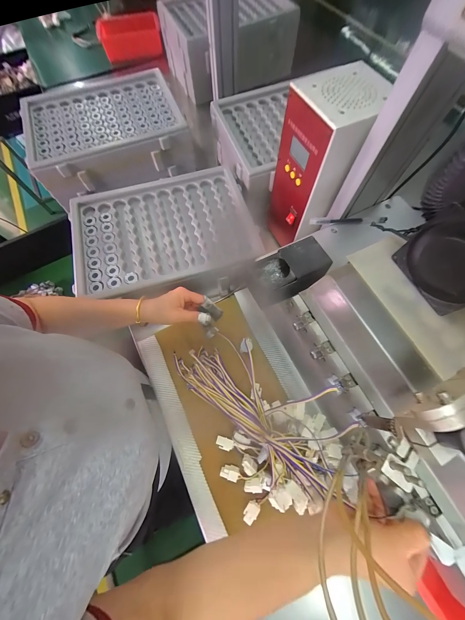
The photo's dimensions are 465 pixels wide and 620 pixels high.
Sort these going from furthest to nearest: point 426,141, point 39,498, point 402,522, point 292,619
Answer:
point 292,619 → point 426,141 → point 402,522 → point 39,498

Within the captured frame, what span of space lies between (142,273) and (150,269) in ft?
0.06

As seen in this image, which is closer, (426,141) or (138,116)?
(426,141)

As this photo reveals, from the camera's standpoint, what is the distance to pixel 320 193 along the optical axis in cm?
40.5

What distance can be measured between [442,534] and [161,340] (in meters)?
0.46

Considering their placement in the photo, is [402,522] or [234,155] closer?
[402,522]

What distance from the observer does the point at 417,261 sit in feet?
0.85

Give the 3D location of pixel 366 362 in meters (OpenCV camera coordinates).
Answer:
(0.214, 0.084, 0.356)

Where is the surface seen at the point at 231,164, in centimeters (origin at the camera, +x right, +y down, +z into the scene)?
(-0.3, -39.7, 60.5)

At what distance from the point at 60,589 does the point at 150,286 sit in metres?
0.39

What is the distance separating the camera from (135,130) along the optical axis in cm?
58.4

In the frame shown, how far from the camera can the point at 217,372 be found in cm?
42.4

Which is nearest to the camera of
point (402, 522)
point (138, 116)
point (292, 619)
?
point (402, 522)

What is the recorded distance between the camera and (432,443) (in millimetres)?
152

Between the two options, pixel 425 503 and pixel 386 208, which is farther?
pixel 386 208

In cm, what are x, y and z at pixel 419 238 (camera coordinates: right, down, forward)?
(20.8, -8.0, 24.8)

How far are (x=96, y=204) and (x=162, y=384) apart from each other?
454mm

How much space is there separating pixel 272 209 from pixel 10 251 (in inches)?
38.29

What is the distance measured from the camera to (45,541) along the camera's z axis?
15.8 cm

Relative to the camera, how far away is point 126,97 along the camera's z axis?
640 millimetres

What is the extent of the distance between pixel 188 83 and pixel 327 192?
2.747ft

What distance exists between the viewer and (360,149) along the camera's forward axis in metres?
0.33

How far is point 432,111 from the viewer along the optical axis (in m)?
0.29
